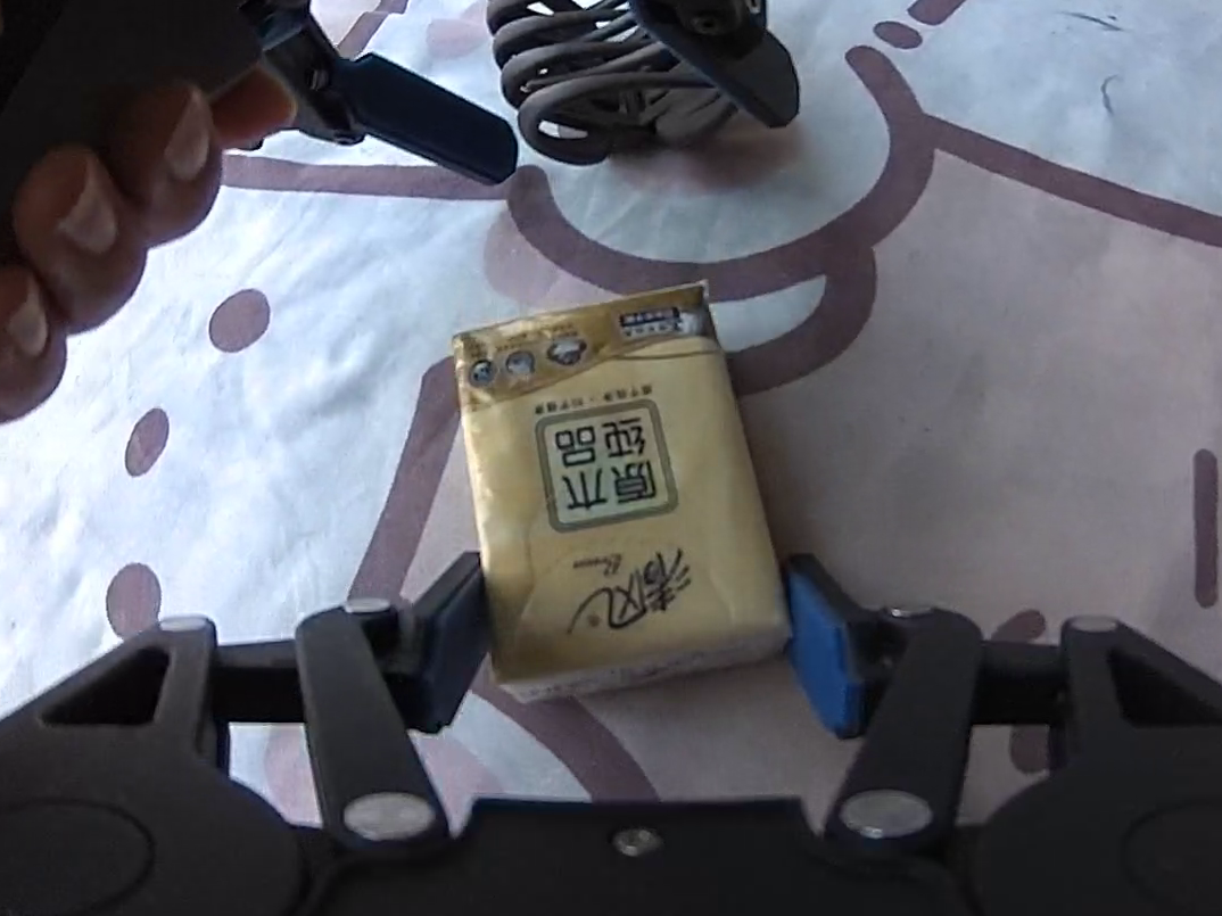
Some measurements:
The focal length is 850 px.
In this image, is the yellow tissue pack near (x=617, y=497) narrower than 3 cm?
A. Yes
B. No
B.
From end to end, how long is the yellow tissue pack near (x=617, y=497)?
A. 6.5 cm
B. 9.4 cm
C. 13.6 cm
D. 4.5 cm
A.
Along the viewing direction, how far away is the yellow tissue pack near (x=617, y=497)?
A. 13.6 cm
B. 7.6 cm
A.
